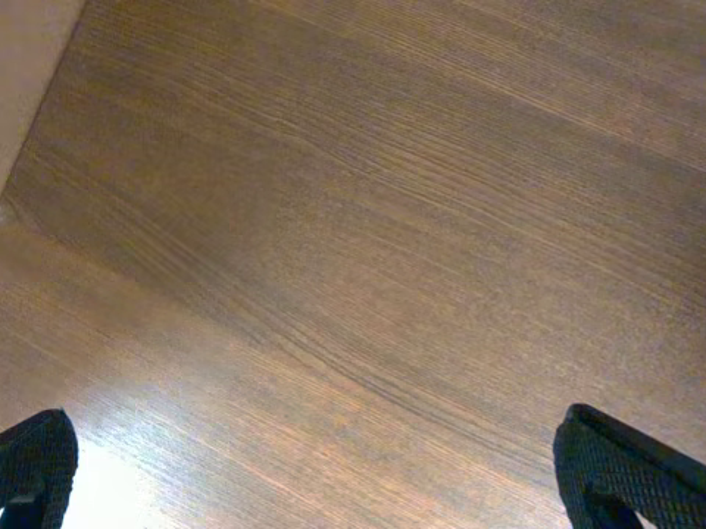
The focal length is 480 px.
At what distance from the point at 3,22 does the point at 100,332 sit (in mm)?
286

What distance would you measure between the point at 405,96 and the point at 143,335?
0.32 m

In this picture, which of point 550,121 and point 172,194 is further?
point 172,194

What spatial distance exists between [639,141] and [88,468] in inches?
21.64

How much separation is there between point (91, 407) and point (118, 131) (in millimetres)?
260

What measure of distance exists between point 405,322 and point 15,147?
16.22 inches

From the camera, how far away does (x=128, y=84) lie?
1.454 ft

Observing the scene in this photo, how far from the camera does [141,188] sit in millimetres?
434

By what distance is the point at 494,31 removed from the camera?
409 millimetres

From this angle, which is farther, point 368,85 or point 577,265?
point 368,85

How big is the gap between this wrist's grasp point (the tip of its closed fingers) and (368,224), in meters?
0.32

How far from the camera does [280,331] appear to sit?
411 millimetres

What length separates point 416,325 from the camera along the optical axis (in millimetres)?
399

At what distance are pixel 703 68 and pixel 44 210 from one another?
23.04 inches

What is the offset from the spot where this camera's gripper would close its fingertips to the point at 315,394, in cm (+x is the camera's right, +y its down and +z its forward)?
(-2.6, 7.6, 30.9)

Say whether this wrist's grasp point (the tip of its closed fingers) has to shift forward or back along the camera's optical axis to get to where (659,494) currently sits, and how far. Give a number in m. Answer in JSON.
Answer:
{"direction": "back", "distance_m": 0.024}

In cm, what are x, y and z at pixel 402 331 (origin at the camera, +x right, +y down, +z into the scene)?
(4.0, 5.6, 40.0)

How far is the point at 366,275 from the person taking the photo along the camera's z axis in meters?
0.41

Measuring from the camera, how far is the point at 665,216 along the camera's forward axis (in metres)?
0.38

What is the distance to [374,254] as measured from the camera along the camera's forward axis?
0.41 m

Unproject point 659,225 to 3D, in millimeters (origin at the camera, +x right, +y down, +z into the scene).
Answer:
(239, -30, 384)

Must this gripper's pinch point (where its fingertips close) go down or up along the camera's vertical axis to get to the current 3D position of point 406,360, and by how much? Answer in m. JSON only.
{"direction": "down", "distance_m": 0.046}

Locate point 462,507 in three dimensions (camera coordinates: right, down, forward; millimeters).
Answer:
(87, 195, 385)

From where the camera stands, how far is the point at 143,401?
42.0 centimetres
